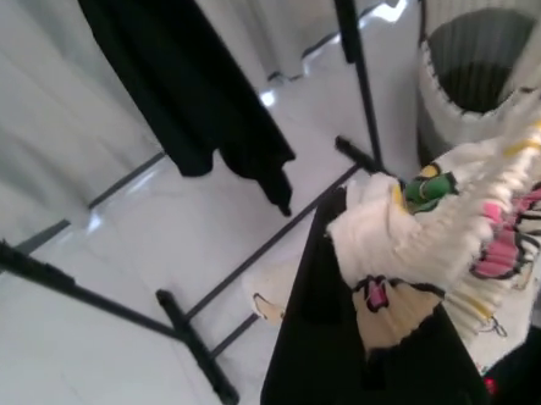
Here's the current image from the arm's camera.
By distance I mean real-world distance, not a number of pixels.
How far would I have to move to get from the spot at pixel x=279, y=160 to the spot at pixel x=25, y=303 in a straight line?
3.5 ft.
I want to know how far the spot at pixel x=25, y=303 is from the camera.
4.5 ft.
How far back from the spot at pixel x=29, y=23 is the spot at pixel x=44, y=312 along the optical axis?
0.8 ft.
Camera-to-spot at pixel x=206, y=262 range?
4.0 ft.
Give the 3D distance separating the spot at pixel x=29, y=23 and the spot at pixel x=90, y=348.
2.9 ft.
I need the depth offset of the spot at pixel x=90, y=348 relative to the spot at pixel x=279, y=160, please.
1.3 ft.
Estimate how far from the lens the spot at pixel x=457, y=134 is.
2.3 ft.
